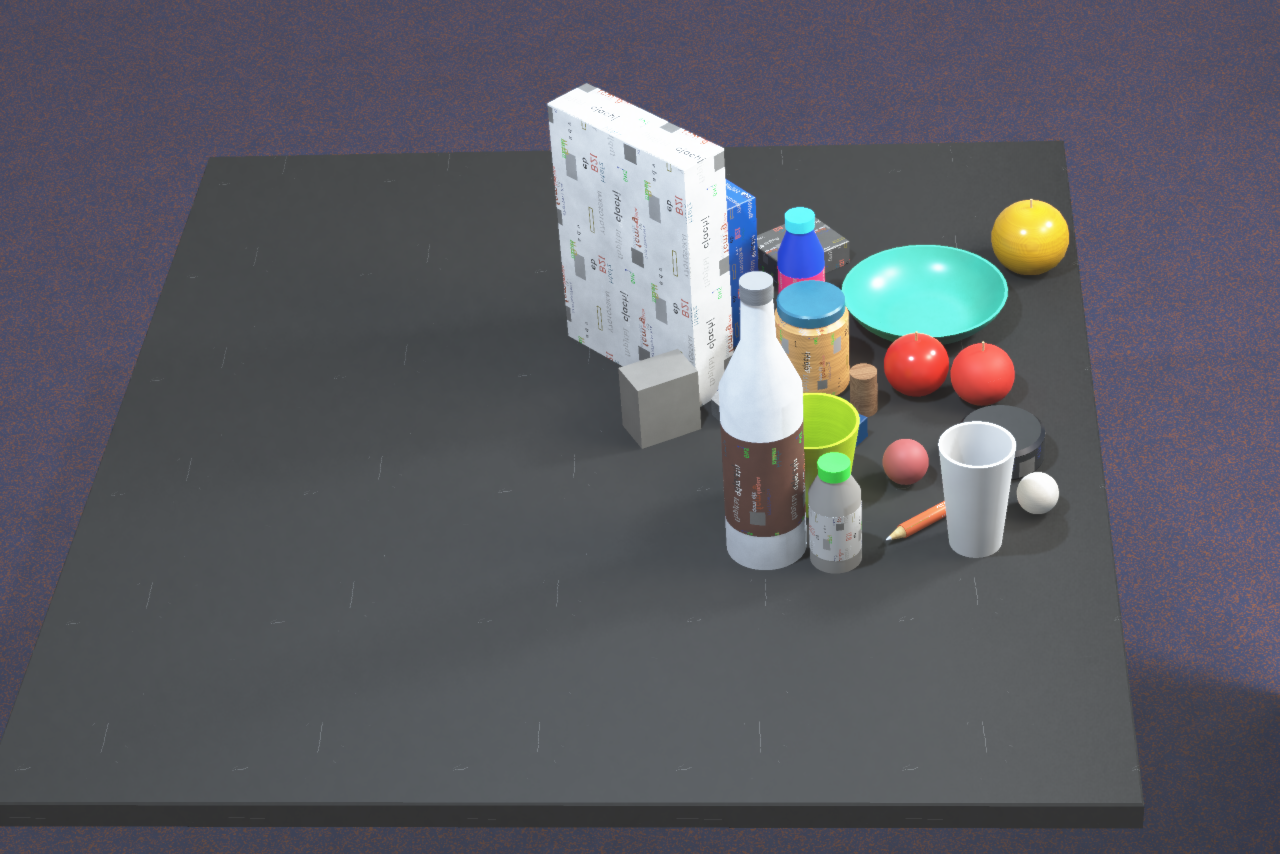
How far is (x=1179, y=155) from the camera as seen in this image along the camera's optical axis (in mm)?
4764

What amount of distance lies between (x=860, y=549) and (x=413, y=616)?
16.59 inches

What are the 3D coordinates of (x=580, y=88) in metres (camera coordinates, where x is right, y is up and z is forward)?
(-0.060, 0.339, 2.737)

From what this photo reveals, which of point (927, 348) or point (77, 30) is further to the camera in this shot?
point (77, 30)

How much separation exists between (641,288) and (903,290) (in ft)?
1.059

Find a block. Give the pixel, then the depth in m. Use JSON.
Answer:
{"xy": [660, 398], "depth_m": 2.697}

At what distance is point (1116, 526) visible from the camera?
3962 millimetres

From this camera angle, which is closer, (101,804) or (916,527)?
(101,804)

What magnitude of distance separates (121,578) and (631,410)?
52.4cm

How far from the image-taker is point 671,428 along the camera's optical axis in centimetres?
272.5

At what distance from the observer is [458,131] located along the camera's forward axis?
497.6 centimetres

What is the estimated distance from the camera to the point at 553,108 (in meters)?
2.714

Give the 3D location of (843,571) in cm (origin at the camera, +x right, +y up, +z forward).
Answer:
(19.0, -13.5, 255.0)

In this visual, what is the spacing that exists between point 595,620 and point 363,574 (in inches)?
9.30

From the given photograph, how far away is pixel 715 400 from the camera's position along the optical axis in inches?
108.10

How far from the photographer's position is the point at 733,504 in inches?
99.65

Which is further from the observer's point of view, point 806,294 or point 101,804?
point 806,294

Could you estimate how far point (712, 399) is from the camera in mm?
2747

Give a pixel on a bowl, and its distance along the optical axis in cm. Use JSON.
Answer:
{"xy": [925, 292], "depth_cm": 290.6}
